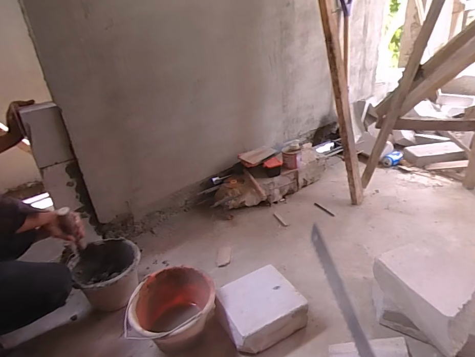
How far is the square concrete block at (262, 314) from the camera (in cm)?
99.4
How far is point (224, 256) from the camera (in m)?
1.294
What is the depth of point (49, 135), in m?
1.176
